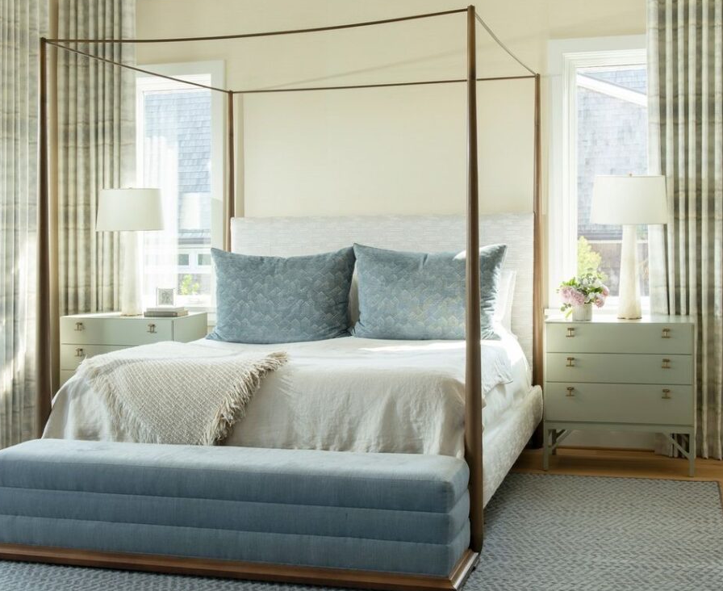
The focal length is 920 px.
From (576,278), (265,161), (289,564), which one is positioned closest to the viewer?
(289,564)

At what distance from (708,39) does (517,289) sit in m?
1.57

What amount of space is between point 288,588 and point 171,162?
334 centimetres

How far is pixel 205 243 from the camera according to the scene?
18.2 feet

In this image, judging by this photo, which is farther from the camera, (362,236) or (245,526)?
(362,236)

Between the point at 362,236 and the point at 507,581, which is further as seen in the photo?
the point at 362,236

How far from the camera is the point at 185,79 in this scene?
18.1ft

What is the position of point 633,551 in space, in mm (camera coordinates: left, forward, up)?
(-962, 3255, -907)

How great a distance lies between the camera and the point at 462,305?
14.2 feet

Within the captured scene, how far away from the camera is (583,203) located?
5028mm

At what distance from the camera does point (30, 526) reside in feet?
10.4

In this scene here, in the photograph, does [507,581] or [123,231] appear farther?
[123,231]

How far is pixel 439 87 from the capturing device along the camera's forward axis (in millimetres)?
5108

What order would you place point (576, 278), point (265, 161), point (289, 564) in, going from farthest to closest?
point (265, 161) → point (576, 278) → point (289, 564)

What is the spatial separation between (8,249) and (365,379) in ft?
8.11

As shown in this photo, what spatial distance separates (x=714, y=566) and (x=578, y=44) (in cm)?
287

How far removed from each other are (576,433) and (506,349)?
1.05m

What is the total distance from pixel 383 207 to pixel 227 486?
8.44 feet

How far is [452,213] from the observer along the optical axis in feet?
16.6

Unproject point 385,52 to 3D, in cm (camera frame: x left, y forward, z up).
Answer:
(-13, 518, 138)

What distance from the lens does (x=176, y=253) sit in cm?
559

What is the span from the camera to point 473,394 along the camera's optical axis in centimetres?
305

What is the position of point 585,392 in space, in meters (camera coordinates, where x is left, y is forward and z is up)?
(-1.08, 4.44, -0.47)
